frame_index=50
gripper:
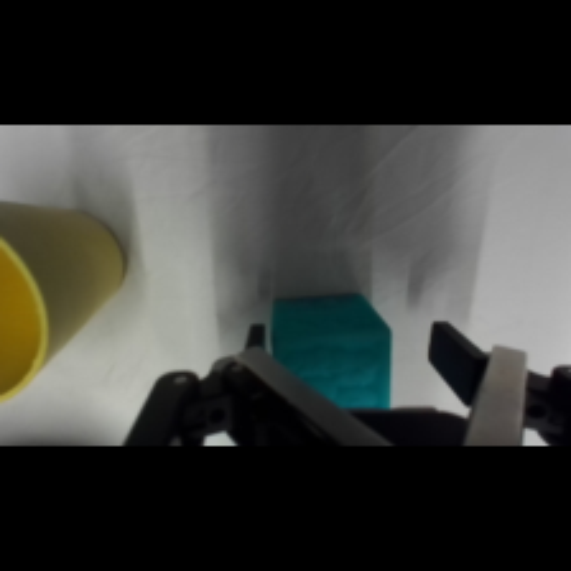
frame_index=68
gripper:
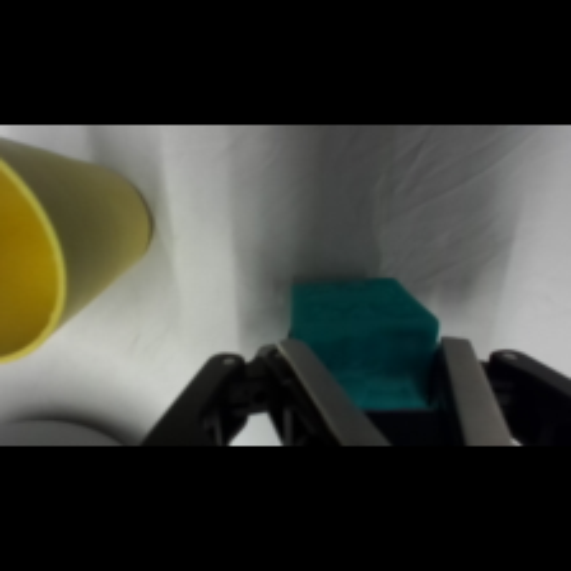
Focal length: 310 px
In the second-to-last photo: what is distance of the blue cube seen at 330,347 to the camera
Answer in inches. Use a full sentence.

Relative to the camera, the blue cube seen at 330,347 sits at a depth of 5.5in.

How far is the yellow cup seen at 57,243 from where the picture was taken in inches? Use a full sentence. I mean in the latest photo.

Looking through the camera, the yellow cup seen at 57,243 is about 3.6in away.

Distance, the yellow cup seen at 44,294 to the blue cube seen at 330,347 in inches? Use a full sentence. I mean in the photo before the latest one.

distance from the yellow cup seen at 44,294 to the blue cube seen at 330,347 is roughly 4.4in

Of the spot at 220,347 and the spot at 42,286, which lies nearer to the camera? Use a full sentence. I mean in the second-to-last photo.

Between the spot at 220,347 and the spot at 42,286, the lens is nearest to the spot at 42,286.

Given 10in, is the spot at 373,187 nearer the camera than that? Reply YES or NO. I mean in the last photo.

YES

